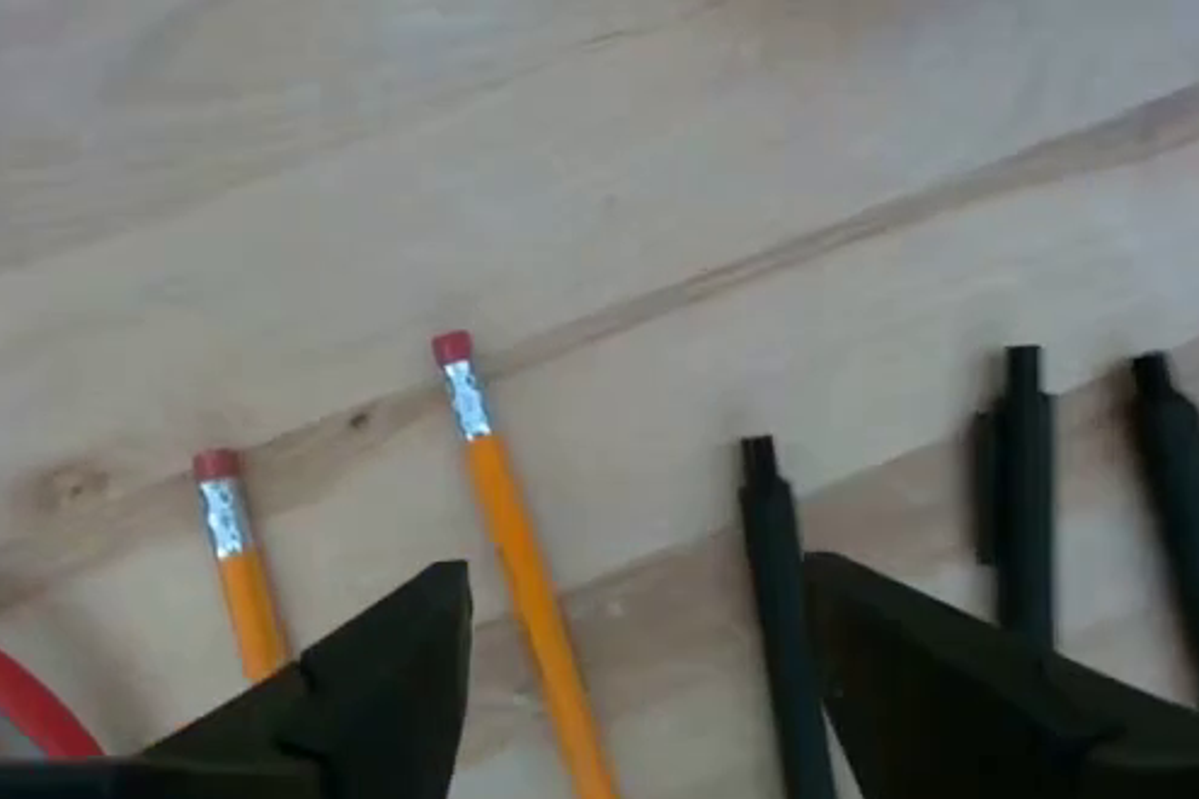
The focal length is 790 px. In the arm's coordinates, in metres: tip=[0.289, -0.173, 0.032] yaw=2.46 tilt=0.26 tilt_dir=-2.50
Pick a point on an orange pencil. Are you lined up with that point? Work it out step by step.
Orange pencil: pixel (507, 516)
Where the gripper would land: (593, 513)
Gap right in the image ~ -0.017 m
Gap up in the image ~ 0.000 m
Image right, in the arm's axes = (cos(yaw), sin(yaw)) = (cos(2.46), sin(2.46)) = (-0.777, 0.630)
Image up, in the arm's axes = (-sin(yaw), cos(yaw)) = (-0.630, -0.777)
Move = gap right * image right + gap up * image up = -0.017 * (-0.777, 0.630) + 0.000 * (-0.630, -0.777) = (0.013, -0.011) m
Target = tip + move = (0.289, -0.173) + (0.013, -0.011) = (0.302, -0.184) m
Length of the move = sqrt(0.013**2 + (-0.011)**2) = 0.017 m
Lined up (within 0.02 m)? 0.017 < 0.02, so yes
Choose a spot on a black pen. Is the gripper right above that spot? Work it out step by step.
Black pen: pixel (1185, 485)
Where the gripper would land: (593, 513)
Gap right in the image ~ 0.119 m
Gap up in the image ~ 0.006 m
Image right, in the arm's axes = (cos(yaw), sin(yaw)) = (cos(2.46), sin(2.46)) = (-0.777, 0.630)
Image up, in the arm's axes = (-sin(yaw), cos(yaw)) = (-0.630, -0.777)
Move = gap right * image right + gap up * image up = 0.119 * (-0.777, 0.630) + 0.006 * (-0.630, -0.777) = (-0.096, 0.070) m
Target = tip + move = (0.289, -0.173) + (-0.096, 0.070) = (0.193, -0.103) m
Length of the move = sqrt((-0.096)**2 + 0.070**2) = 0.119 m
Lined up (within 0.02 m)? 0.119 >= 0.02, so no
